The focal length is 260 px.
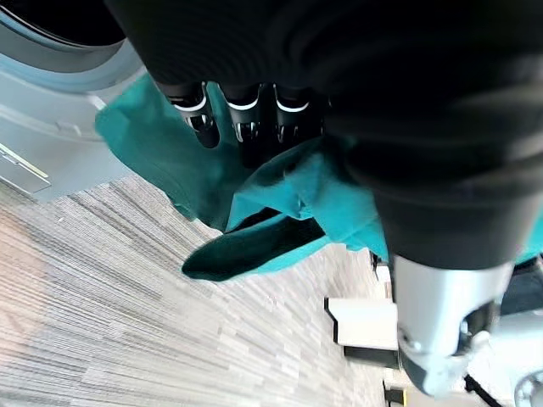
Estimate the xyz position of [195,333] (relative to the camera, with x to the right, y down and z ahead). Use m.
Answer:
(-0.253, 0.359, 0.822)

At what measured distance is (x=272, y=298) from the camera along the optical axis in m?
1.28

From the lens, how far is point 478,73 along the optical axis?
0.05m

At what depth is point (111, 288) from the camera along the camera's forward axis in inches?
24.28

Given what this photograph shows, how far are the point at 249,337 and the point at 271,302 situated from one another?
230mm

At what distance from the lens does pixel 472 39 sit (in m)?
0.04

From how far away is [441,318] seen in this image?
9.0 centimetres

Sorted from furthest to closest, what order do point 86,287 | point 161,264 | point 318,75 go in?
point 161,264 → point 86,287 → point 318,75

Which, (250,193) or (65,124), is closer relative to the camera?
(250,193)

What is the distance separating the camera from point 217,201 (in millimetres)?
193

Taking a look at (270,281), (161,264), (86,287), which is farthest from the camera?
(270,281)

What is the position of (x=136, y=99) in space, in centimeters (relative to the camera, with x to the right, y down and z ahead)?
(-9.3, -7.8, 17.5)

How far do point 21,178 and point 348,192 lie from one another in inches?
21.94

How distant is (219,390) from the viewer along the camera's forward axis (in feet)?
2.88

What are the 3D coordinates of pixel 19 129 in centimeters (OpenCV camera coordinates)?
(-34.2, -11.8, 34.8)

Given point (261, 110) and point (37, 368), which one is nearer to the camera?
point (261, 110)

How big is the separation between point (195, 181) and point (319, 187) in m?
0.11

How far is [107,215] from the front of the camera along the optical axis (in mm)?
628

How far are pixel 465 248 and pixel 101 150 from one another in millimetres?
442

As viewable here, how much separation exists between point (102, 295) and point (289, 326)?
39.59 inches

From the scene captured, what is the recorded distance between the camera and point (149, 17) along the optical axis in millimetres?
61

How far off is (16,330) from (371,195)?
0.64 meters

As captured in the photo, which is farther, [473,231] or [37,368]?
[37,368]
